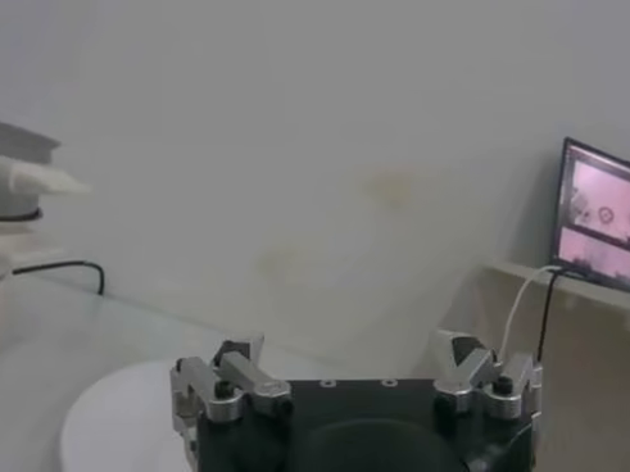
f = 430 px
Prompt: The point at (415,200): more than 41 centimetres from the lens or not? (yes/no)
Response: Yes.

Prompt: Depth estimate for the point at (22,130), please. Give it in centimeters.
Response: The depth is 34.1 centimetres.

Prompt: The point at (22,130) from the point at (225,302), distance (centimeters)?
Response: Roughly 42.7 centimetres.

Prompt: The point at (362,176) is how far from the point at (175,90) (centimeters)?
Response: About 33.1 centimetres apart.

Prompt: How far from the camera would you say the point at (175,90) is (centimeters)?
Response: Estimated at 68.3 centimetres.

Prompt: Determine the additional camera distance of the point at (225,302) over the point at (5,189). Give it in centimeters.
Response: By about 38.1 centimetres.

